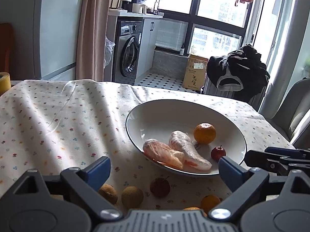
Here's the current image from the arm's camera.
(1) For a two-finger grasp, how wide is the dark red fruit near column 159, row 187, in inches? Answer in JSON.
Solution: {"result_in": 1}
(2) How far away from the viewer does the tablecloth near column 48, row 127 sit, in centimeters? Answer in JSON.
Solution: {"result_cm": 29}
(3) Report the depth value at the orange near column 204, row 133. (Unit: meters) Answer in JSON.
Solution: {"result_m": 0.33}
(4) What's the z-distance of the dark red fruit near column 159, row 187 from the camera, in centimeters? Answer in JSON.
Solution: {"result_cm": 23}
